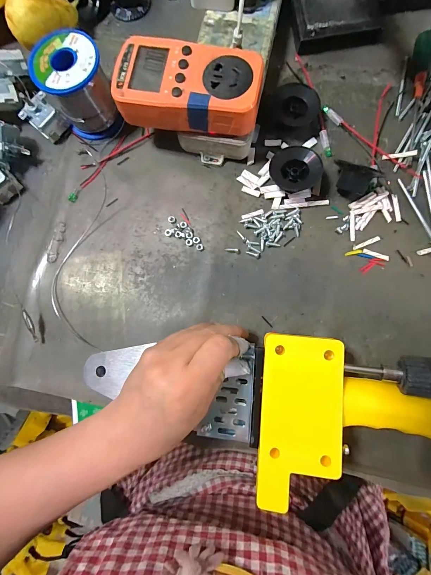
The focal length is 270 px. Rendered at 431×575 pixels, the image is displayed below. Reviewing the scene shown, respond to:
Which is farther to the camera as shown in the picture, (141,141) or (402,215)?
(141,141)

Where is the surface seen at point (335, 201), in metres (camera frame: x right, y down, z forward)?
(0.122, -0.087, 0.276)

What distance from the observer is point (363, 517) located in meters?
0.33

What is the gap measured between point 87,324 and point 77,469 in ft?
0.41

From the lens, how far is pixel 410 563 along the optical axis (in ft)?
2.49

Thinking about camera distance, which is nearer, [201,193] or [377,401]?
[377,401]

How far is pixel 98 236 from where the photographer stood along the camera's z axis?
28.6cm

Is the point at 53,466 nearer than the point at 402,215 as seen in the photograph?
Yes

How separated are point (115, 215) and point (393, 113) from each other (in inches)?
12.36

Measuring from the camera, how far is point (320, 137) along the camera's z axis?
28.5 centimetres

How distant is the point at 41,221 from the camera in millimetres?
291

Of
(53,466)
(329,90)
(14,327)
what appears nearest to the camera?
(53,466)

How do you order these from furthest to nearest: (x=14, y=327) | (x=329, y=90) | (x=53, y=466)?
(x=329, y=90) > (x=14, y=327) > (x=53, y=466)

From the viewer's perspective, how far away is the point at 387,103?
0.944ft

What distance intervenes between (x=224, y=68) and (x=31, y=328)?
0.29 meters

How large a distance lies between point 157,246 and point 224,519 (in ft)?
0.83

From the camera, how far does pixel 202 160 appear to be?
0.942 feet

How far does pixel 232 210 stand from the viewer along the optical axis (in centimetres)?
28.1

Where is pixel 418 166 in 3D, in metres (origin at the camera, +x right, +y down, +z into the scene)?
(0.205, -0.122, 0.273)

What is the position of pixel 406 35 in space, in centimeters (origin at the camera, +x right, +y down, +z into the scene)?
(21.0, -27.8, 29.8)

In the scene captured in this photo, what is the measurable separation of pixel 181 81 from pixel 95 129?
128mm

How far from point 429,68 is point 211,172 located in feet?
0.83

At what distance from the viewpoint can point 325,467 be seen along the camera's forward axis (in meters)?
0.20
